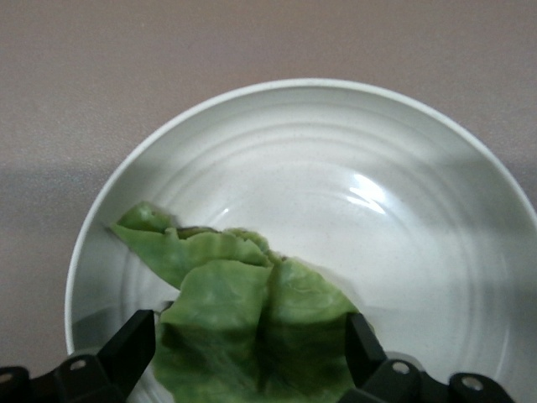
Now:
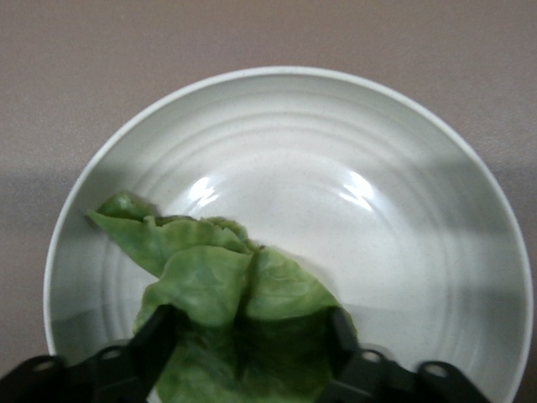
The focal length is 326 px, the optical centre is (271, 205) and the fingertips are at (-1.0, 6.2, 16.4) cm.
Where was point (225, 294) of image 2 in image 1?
[244, 307]
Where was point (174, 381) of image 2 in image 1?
[191, 394]
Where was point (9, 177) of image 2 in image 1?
[27, 186]
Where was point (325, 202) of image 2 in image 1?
[348, 214]
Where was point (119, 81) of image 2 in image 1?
[139, 90]
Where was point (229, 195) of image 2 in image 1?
[251, 205]
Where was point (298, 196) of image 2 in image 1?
[320, 208]
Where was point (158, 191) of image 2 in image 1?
[178, 201]
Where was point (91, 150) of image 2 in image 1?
[110, 160]
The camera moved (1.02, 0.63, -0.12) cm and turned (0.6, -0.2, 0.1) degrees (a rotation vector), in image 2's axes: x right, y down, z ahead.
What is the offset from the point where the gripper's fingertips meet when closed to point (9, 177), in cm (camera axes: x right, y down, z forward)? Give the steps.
Match in image 1: (27, 186)
Lens distortion: small
With the camera's turn undone = (27, 186) rotated by (-0.6, 0.2, -0.1) degrees = (29, 190)
Parallax in x = 29 - 9 = 20 px
Pixels from centre = 29 - 271 = -242 px
Depth = (focal length × move right - pixels from centre × move ahead) / parallax = (326 × 1.02 - (-242) × (-0.12)) / 20 = (332.52 - 29.04) / 20 = 303.48 / 20 = 15.2 cm
Right of the camera = (x - centre x) × depth / focal length = (9 - 271) × 15.2 / 326 = -12.2 cm
Down from the camera = (y - centre y) × depth / focal length = (177 - 205) × 15.2 / 326 = -1.3 cm
Offset = (right, down, depth) - fingertips = (-12.2, -1.3, 15.2) - (-1.0, 6.2, 16.4) = (-11.2, -7.5, -1.2) cm
Would closing now pinch that exact spot? no
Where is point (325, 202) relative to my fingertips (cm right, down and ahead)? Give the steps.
Match in image 1: (348, 214)
Lens distortion: small
With the camera's turn undone = (348, 214) rotated by (-0.6, 0.2, -0.1) degrees = (349, 217)
Parallax in x = 349 - 325 = 24 px
Pixels from centre = 349 - 271 = 78 px
Depth = (focal length × move right - pixels from centre × move ahead) / parallax = (326 × 1.02 - 78 × (-0.12)) / 24 = (332.52 - (-9.36)) / 24 = 341.88 / 24 = 14.2 cm
Right of the camera = (x - centre x) × depth / focal length = (325 - 271) × 14.2 / 326 = 2.4 cm
Down from the camera = (y - centre y) × depth / focal length = (202 - 205) × 14.2 / 326 = -0.1 cm
Offset = (right, down, depth) - fingertips = (2.4, -0.1, 14.2) - (-1.0, 6.2, 16.4) = (3.4, -6.3, -2.2) cm
Would closing now pinch that exact spot? no
